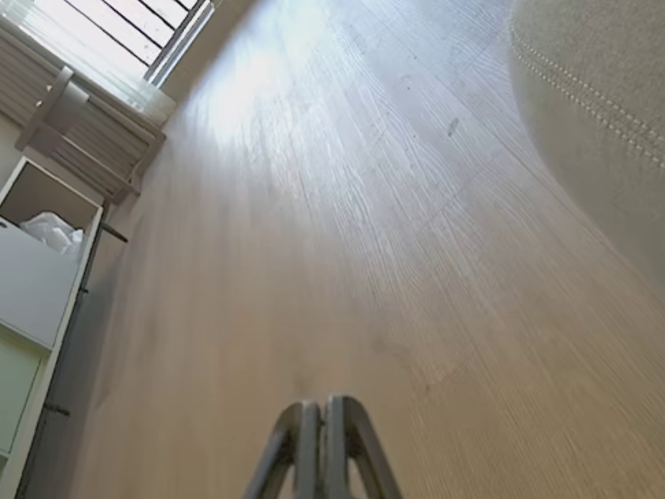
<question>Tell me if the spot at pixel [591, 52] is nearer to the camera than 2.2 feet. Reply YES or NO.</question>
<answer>YES.</answer>
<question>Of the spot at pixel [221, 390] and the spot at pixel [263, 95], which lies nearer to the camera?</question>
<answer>The spot at pixel [221, 390].</answer>
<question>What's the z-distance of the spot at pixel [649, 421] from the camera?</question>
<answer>Around 1.9 feet.</answer>
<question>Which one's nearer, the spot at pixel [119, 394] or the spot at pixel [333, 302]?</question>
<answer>The spot at pixel [333, 302].</answer>
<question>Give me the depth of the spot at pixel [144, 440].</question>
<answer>Around 4.8 feet.</answer>
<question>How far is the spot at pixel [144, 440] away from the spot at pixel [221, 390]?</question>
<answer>Around 1.0 feet.</answer>
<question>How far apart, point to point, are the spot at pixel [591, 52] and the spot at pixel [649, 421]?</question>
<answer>Around 1.2 feet.</answer>
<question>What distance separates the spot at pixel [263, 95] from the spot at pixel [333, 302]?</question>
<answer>Around 4.3 feet.</answer>
